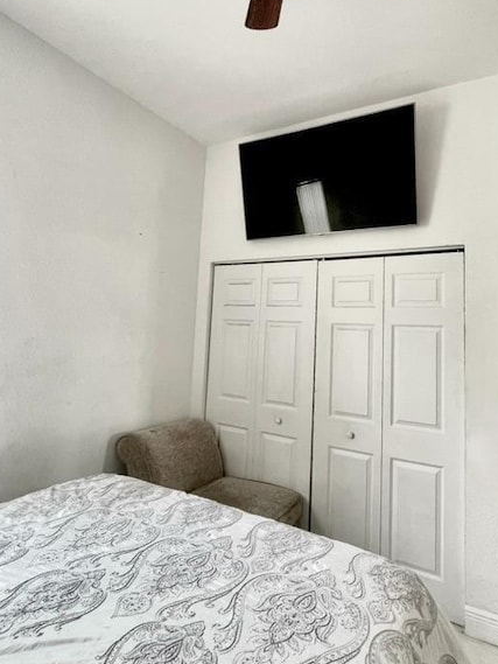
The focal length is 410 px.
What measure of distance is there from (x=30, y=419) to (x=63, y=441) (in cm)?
23

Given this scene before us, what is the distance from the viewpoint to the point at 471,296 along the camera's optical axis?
2.08m

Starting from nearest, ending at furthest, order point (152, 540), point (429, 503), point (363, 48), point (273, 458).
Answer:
point (152, 540)
point (363, 48)
point (429, 503)
point (273, 458)

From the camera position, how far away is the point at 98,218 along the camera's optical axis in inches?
92.4

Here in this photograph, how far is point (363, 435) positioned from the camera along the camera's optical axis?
7.97 feet

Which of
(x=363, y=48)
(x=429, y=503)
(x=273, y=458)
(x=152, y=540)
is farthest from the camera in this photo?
(x=273, y=458)

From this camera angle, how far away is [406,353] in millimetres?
2296

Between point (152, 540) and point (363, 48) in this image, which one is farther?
point (363, 48)

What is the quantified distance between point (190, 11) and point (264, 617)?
2.27m

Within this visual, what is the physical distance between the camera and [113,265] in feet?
8.07

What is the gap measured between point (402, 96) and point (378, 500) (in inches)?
92.4

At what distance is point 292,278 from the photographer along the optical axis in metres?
2.72

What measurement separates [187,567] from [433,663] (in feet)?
2.34

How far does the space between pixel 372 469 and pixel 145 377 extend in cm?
150

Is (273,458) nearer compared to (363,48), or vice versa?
(363,48)

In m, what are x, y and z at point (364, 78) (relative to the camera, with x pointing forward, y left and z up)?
(2.13, -0.65, 1.42)

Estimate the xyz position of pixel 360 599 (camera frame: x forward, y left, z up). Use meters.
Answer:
(1.17, -0.31, -0.71)

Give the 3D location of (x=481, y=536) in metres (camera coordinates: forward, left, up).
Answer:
(2.07, -1.15, -0.99)

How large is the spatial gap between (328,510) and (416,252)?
1.62 meters

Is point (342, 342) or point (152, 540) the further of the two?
point (342, 342)

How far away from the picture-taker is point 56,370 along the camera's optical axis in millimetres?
2214

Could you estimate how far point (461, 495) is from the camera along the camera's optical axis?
2147 mm

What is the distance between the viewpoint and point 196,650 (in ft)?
3.29
